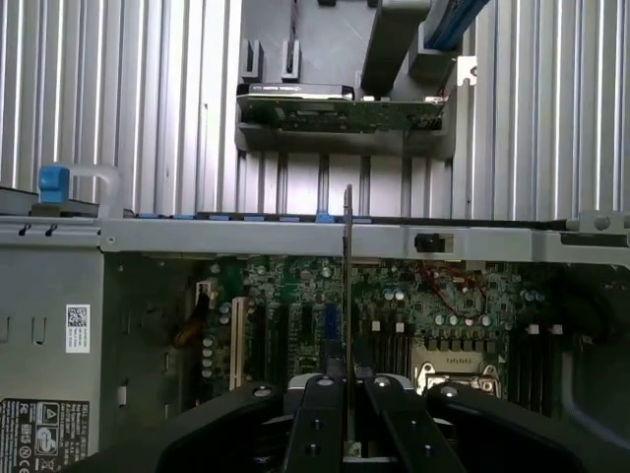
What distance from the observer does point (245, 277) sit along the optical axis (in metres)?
0.35

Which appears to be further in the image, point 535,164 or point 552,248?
point 535,164

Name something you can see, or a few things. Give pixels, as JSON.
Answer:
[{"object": "ram", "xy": [348, 296]}]

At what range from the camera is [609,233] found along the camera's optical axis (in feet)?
0.69

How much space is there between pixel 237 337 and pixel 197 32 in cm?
29.3

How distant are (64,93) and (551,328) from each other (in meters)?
0.50

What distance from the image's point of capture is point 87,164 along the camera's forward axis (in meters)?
0.37

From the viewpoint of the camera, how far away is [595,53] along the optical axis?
1.210 ft

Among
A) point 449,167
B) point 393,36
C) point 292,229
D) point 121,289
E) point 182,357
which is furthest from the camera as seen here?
point 449,167

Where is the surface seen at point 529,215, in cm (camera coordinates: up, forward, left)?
(2.4, 36.6, -20.4)

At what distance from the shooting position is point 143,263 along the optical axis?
24.8cm

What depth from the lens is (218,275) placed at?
35.0 centimetres

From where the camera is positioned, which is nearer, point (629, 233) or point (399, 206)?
point (629, 233)

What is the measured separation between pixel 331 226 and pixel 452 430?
0.384 feet

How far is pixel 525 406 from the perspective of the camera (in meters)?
0.34

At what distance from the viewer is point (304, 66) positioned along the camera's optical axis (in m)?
0.36

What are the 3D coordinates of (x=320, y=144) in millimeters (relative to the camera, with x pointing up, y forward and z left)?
(91, 366, -6)

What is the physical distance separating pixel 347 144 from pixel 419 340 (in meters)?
0.19
